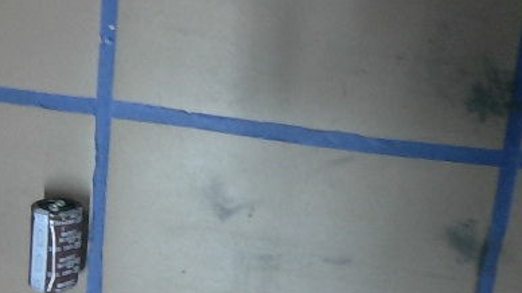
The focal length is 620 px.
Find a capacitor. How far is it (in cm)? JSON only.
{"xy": [55, 218], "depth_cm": 37.1}
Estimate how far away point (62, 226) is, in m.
0.37
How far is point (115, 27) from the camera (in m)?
0.37
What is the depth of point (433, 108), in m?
0.36
